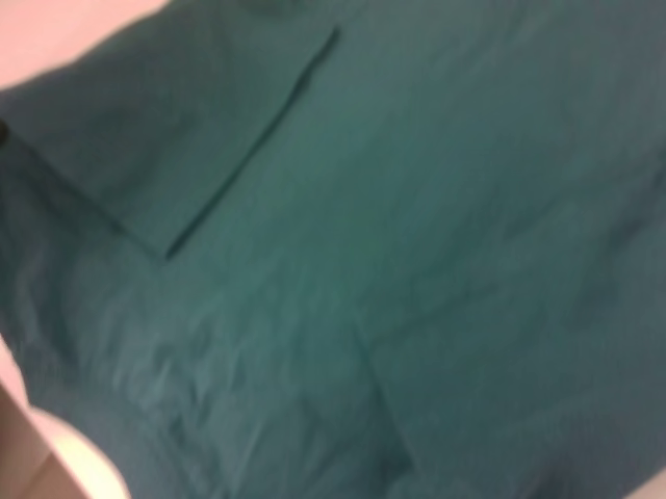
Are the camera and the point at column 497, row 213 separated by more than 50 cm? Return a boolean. False
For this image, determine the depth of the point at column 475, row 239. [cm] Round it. About 33 cm from the camera.
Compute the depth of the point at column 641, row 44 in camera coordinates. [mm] Estimated at 348 mm.
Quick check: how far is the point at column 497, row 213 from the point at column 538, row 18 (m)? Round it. The distance is about 0.13 m.
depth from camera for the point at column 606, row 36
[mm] The camera is 358 mm from the point at column 606, row 36.
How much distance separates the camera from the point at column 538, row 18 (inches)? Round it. That's 15 in.
